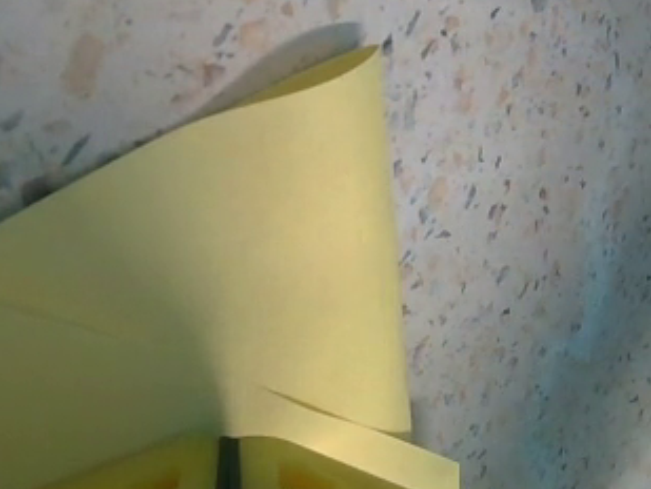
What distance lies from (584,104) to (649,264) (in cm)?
6.2

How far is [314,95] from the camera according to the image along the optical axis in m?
0.086

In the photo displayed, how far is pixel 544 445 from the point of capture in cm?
17.4

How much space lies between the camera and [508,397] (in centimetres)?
15.4

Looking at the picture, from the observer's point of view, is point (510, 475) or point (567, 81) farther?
point (510, 475)

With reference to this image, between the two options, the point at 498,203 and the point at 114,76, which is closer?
the point at 114,76

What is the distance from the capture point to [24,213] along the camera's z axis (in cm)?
6.6

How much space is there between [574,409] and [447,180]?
84mm

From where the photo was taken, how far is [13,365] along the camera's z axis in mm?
68

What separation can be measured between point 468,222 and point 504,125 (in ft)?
0.050

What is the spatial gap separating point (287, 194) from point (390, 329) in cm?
3.2

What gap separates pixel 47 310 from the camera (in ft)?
0.229

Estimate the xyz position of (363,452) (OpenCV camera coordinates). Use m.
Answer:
(0.005, 0.028, 0.115)

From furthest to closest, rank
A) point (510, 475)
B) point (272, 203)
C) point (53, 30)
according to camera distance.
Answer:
point (510, 475) → point (272, 203) → point (53, 30)

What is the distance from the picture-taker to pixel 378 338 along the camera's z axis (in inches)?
4.30

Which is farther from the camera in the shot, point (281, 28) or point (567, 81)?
point (567, 81)

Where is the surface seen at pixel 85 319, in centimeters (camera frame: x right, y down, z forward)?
(-2.2, 0.7, 7.3)

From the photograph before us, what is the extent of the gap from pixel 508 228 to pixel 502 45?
0.102ft

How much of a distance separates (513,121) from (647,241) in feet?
0.244

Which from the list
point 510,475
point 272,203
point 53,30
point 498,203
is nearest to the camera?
point 53,30

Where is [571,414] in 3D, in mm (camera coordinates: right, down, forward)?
(50, 34, 180)

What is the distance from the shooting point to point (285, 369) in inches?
3.79

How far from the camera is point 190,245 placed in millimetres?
80
